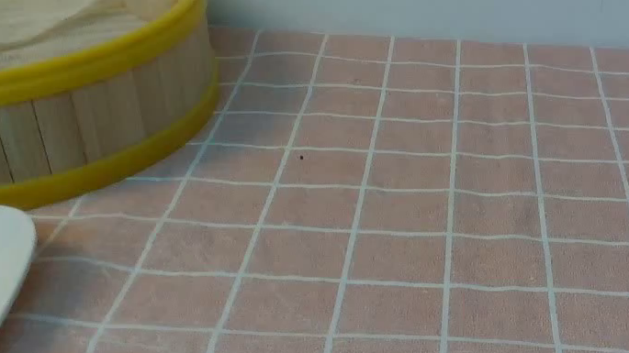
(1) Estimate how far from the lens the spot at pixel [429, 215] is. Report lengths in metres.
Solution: Roughly 0.391 m.
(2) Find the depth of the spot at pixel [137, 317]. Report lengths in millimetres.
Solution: 336 mm or so.
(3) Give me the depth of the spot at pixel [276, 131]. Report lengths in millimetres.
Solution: That's 462 mm.
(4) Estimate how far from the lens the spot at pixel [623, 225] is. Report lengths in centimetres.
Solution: 38.0 cm from the camera.
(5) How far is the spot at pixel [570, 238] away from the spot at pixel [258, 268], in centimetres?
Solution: About 14.3 cm.
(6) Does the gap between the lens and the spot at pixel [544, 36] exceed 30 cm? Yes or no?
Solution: Yes.
